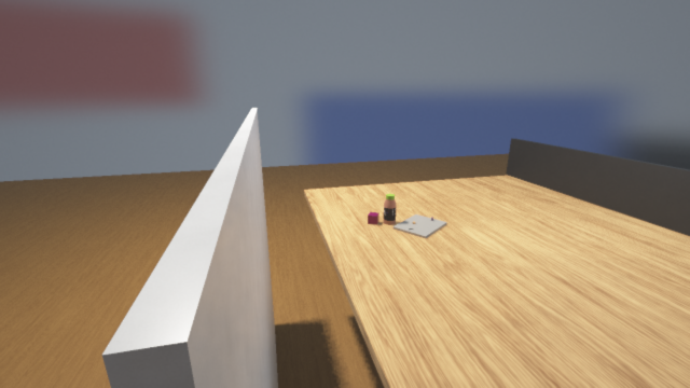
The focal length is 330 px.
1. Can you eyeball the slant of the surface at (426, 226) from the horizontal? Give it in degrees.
1
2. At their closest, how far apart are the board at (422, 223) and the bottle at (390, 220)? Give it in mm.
17
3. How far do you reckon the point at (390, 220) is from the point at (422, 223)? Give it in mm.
105
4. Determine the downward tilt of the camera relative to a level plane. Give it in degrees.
17
